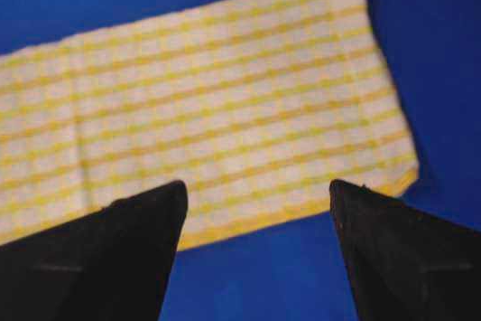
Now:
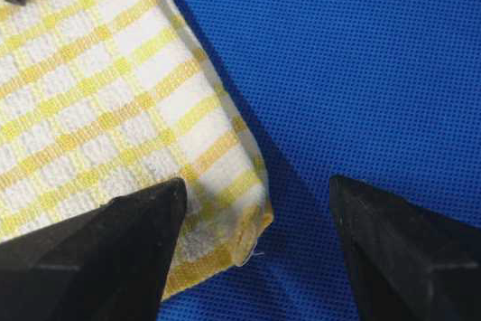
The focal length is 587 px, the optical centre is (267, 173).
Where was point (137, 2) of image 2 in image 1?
[361, 51]
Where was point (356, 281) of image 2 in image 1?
on the gripper
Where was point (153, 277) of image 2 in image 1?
on the gripper
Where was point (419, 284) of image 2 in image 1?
on the gripper
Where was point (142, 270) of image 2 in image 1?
on the gripper
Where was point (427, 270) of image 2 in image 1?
on the gripper
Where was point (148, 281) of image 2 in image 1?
on the gripper
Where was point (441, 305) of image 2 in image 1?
on the gripper
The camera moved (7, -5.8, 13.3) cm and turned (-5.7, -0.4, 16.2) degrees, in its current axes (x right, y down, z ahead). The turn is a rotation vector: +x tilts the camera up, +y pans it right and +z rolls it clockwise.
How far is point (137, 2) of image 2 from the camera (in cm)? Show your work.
In image 1: (361, 51)
Lens distortion: small
Corrected for the turn = (361, 51) rotated by (5.7, 0.4, -16.2) degrees = (321, -34)
Disparity in x = 321 - 137 = 184 px
Pixels from centre = 321 - 267 = 54 px
Depth = (focal length * move right - pixels from centre * move ahead) / disparity = (587 * 7 - 54 * 13.3) / 184 = (4109 - 718.2) / 184 = 3390.8 / 184 = 18.4 cm
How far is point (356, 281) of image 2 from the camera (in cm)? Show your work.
In image 1: it moves with the camera, so can't triangulate
Estimated depth: about 13.1 cm
